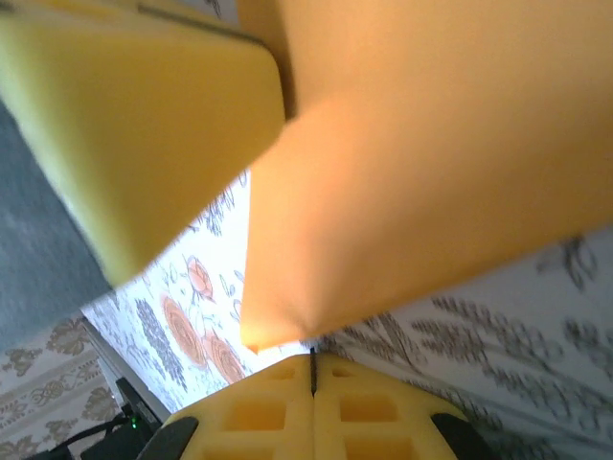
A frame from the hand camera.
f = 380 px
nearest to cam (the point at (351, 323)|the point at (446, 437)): The point at (446, 437)
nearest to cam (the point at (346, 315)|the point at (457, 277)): The point at (457, 277)
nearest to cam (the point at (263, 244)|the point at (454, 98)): The point at (454, 98)
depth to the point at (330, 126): 6.2 centimetres
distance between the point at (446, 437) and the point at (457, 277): 2.4 centimetres
